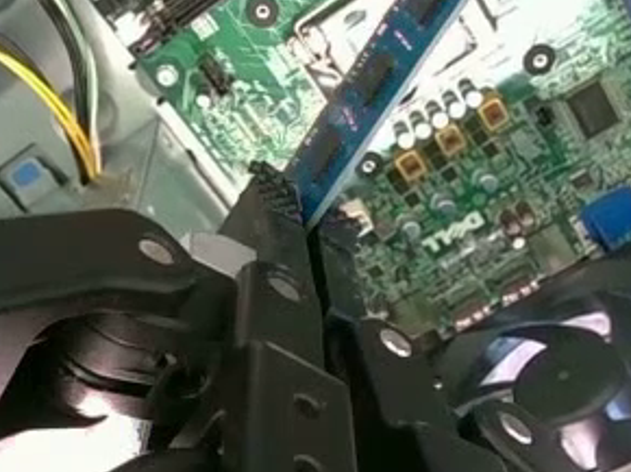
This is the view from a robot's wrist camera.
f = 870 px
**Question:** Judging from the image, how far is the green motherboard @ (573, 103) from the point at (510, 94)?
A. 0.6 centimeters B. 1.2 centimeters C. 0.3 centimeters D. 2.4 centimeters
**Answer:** D

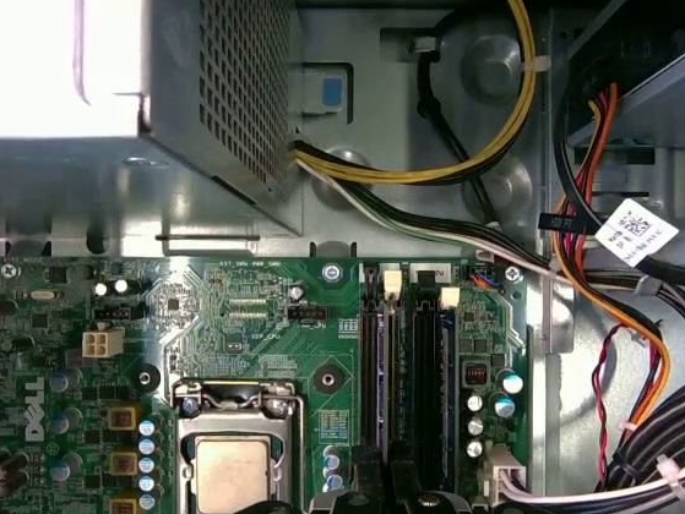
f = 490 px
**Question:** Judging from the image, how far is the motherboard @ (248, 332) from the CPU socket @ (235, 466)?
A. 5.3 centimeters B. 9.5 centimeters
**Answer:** A

